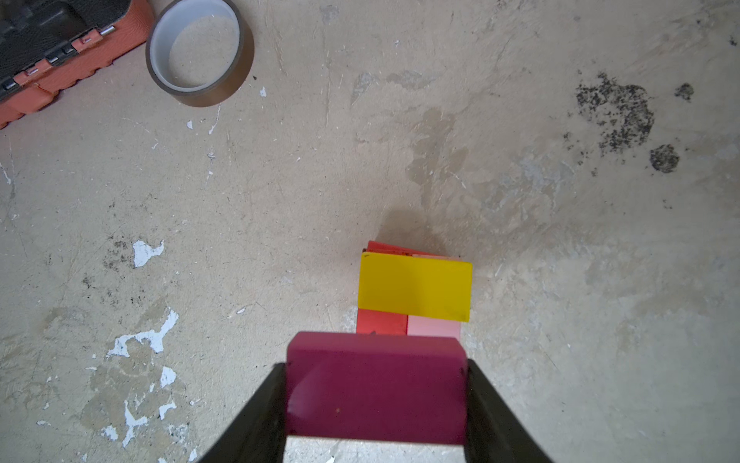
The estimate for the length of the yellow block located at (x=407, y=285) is 0.057 m.
